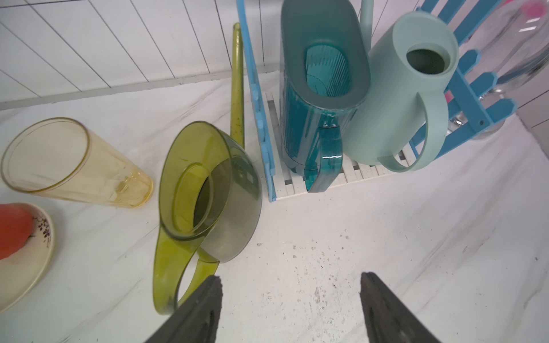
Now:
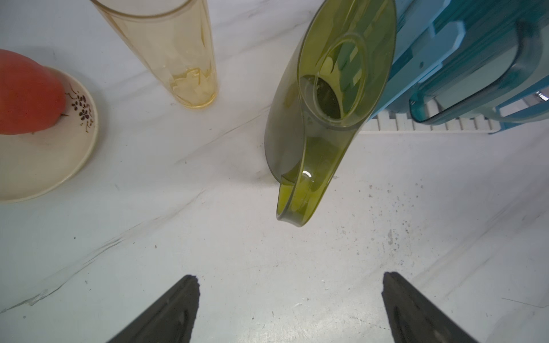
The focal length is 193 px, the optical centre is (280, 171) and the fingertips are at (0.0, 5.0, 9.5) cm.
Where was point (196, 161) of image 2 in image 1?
[134, 254]
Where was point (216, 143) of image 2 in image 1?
[152, 234]
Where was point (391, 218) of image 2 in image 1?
[317, 275]
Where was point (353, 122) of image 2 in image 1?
[202, 231]
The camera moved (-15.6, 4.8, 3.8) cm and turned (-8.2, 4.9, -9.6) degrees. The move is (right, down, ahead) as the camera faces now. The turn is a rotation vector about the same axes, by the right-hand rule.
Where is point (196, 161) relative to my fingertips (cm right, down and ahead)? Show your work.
Same point in image 1: (134, 254)
Lens distortion: small
Without the rotation = (134, 254) rotated by (8.2, -4.9, 9.6) degrees = (103, 201)
Parallax in x = 103 - 196 = -93 px
Pixels from centre = 103 - 280 = -177 px
Depth = (focal length * move right - pixels from centre * move ahead) / parallax = (193 * (-15.6) - (-177) * 3.8) / (-93) = (-3010.8 - (-672.6)) / (-93) = -2338.2 / (-93) = 25.1 cm
Right of the camera: about -11.1 cm
Down from the camera: about -1.2 cm
From the fingertips = (right, down, depth) - fingertips = (-11.1, -1.2, 25.1) - (0.0, 5.0, 9.5) = (-11.1, -6.2, 15.6) cm
Would closing now pinch that exact spot? no
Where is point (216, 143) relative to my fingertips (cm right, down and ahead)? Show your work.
Same point in image 1: (152, 234)
Lens distortion: small
Without the rotation = (152, 234) rotated by (8.2, -4.9, 9.6) degrees = (124, 184)
Parallax in x = 124 - 216 = -92 px
Pixels from centre = 124 - 280 = -156 px
Depth = (focal length * move right - pixels from centre * move ahead) / parallax = (193 * (-15.6) - (-156) * 3.8) / (-92) = (-3010.8 - (-592.8)) / (-92) = -2418 / (-92) = 26.3 cm
Right of the camera: about -8.7 cm
Down from the camera: about -3.5 cm
From the fingertips = (right, down, depth) - fingertips = (-8.7, -3.5, 26.3) - (0.0, 5.0, 9.5) = (-8.7, -8.5, 16.8) cm
Would closing now pinch that exact spot? no
